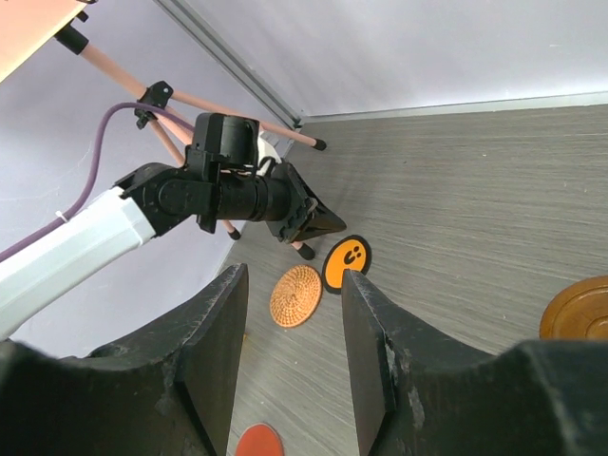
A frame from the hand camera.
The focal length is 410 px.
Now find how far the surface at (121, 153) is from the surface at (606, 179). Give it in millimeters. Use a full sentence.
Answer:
The surface at (121, 153) lies at a distance from the surface at (606, 179) of about 700 millimeters.
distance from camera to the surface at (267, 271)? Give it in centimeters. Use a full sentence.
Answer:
The distance between the lens and the surface at (267, 271) is 69.8 centimeters.
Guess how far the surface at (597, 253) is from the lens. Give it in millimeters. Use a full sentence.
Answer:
Seen from the camera, the surface at (597, 253) lies at a depth of 384 millimeters.
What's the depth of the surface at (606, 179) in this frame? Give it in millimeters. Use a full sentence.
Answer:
The range from the camera to the surface at (606, 179) is 411 millimeters.
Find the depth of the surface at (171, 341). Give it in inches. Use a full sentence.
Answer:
Looking through the camera, the surface at (171, 341) is about 3.1 inches away.
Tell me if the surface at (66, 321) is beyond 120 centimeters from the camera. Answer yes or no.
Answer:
no
